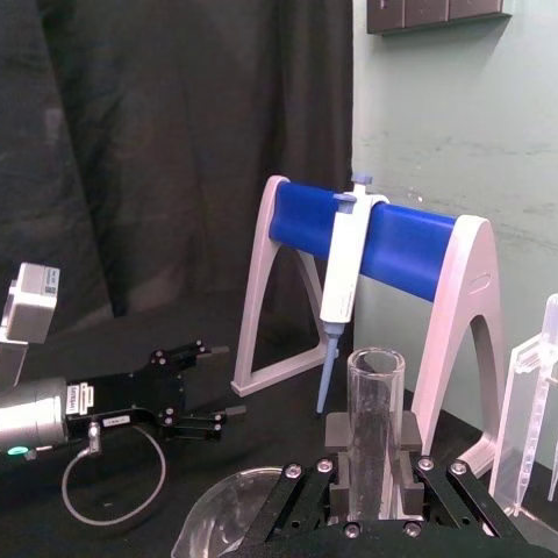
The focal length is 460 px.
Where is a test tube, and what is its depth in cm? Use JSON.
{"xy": [385, 442], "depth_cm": 14.1}
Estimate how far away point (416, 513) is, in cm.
13.8
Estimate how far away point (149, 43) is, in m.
0.70
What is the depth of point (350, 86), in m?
0.86
